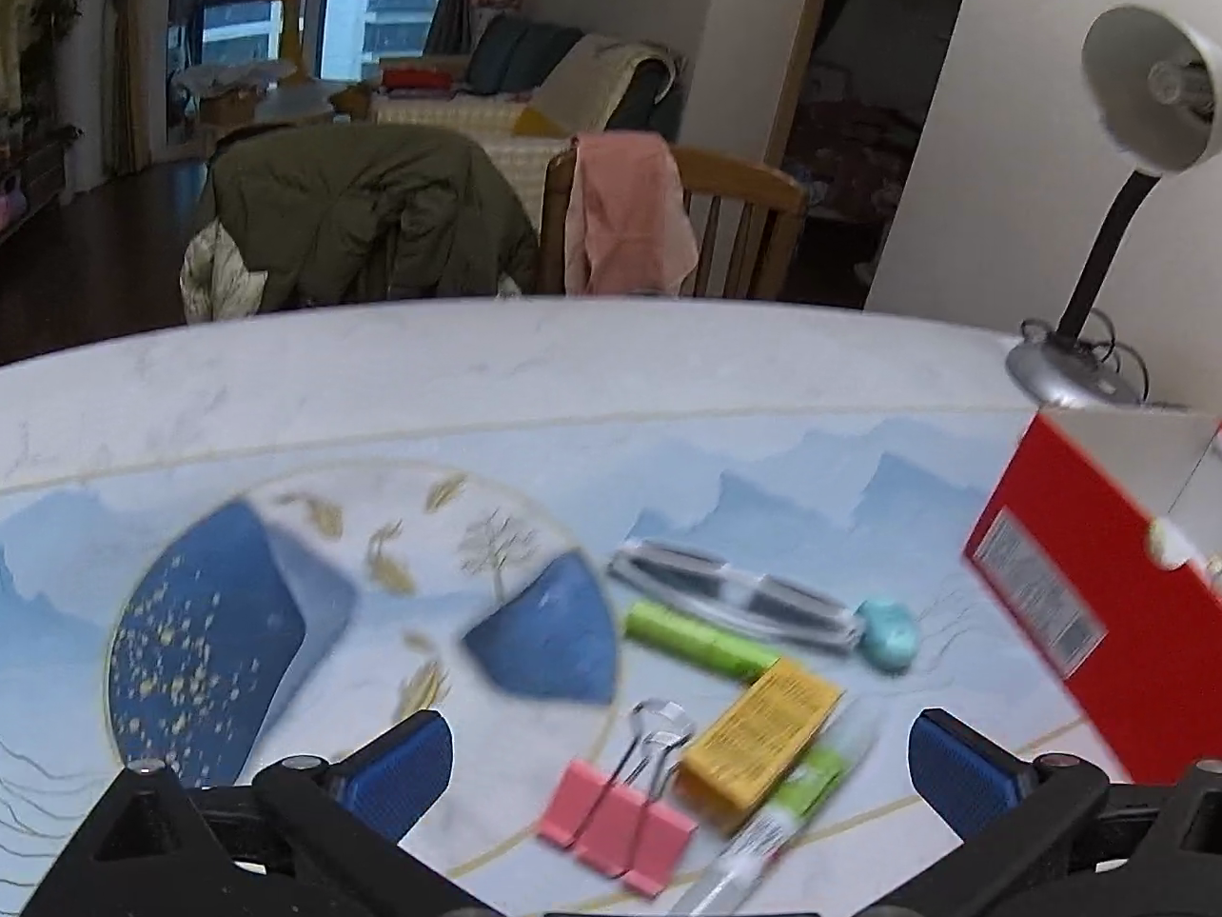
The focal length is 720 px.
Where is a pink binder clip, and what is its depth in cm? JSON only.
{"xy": [616, 824], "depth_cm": 23.8}
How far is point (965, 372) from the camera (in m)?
0.645
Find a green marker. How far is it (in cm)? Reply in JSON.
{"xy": [701, 638], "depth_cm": 31.6}
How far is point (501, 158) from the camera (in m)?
1.584
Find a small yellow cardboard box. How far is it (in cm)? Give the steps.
Position in the image: (758, 743)
Opposite edges: (729, 708), (793, 765)
Size in pixels = √((793 − 729)² + (765 − 708)²) = 86 px
Actual size ≈ 3.3 cm
Distance from the camera = focal length × actual size / size in pixels = 720 × 3.3 / 86 = 27.6 cm
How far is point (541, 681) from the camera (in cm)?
29.9
